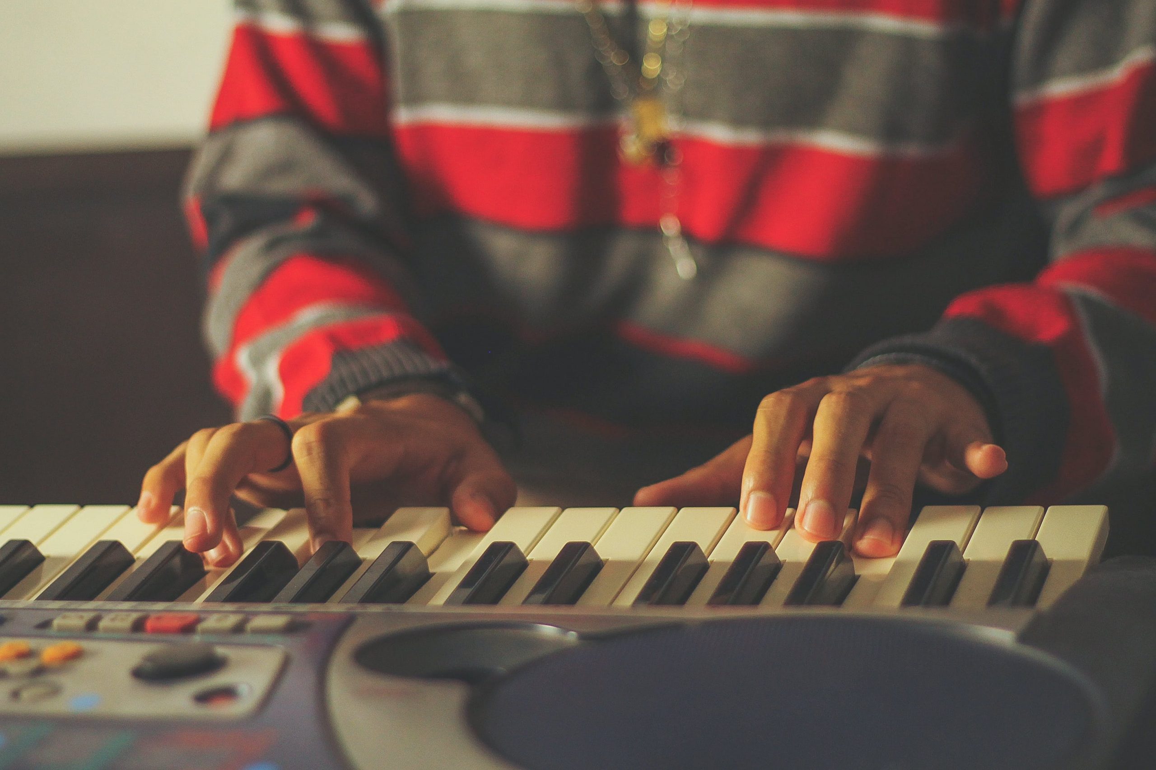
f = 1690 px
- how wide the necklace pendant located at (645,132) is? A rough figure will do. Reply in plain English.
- 2 cm
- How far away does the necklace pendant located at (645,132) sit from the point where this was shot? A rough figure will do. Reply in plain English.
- Depth: 95 cm.
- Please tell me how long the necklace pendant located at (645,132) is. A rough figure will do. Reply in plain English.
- That's around 4 cm.
